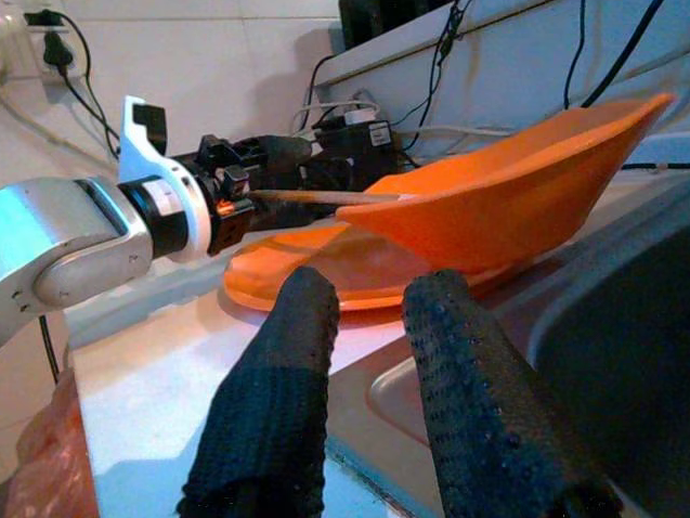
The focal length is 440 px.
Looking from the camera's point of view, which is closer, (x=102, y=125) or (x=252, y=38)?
(x=102, y=125)

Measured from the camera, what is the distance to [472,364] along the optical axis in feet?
0.225

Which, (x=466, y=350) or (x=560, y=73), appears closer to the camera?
(x=466, y=350)

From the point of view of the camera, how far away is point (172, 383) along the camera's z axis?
0.223 m

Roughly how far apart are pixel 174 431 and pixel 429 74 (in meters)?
0.641

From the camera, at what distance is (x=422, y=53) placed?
0.670 meters

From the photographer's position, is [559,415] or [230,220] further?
[230,220]

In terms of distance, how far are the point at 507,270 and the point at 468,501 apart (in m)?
0.208

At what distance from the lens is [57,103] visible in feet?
2.150

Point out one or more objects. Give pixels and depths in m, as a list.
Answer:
- orange bowl (508, 194): 0.198 m

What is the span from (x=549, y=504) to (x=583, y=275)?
229 mm

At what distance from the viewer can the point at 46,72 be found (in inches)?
25.10

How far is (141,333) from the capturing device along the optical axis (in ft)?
0.987

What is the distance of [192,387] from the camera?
21.3cm

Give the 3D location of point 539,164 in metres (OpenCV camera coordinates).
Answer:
(0.084, -0.041, 0.186)

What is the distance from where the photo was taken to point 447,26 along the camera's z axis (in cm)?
57.5

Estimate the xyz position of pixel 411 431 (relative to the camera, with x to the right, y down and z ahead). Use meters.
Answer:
(0.021, 0.056, 0.141)

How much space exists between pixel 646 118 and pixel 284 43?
0.817 m
